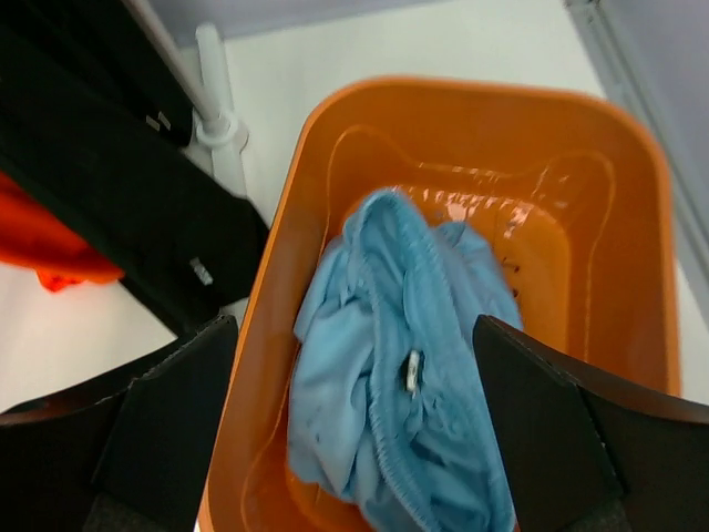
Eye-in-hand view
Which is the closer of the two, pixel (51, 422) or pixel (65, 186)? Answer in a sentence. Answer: Between pixel (51, 422) and pixel (65, 186), the one more in the foreground is pixel (51, 422).
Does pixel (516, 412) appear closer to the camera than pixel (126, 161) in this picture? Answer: yep
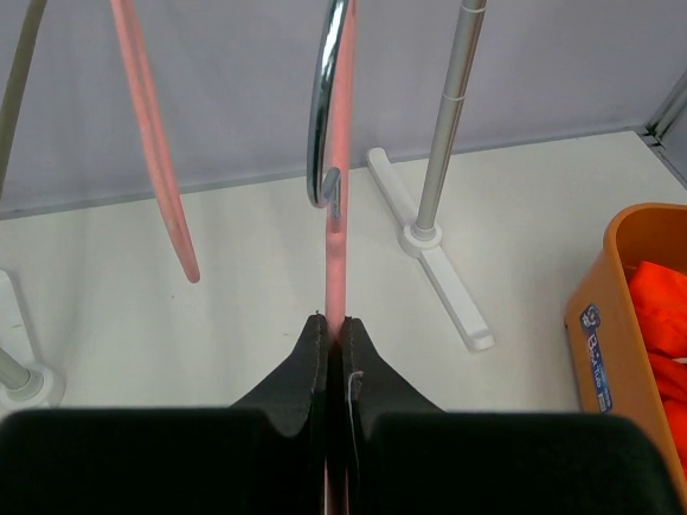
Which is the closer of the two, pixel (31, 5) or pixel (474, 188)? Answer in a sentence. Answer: Between pixel (31, 5) and pixel (474, 188), the one more in the foreground is pixel (31, 5).
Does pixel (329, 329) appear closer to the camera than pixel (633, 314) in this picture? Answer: yep
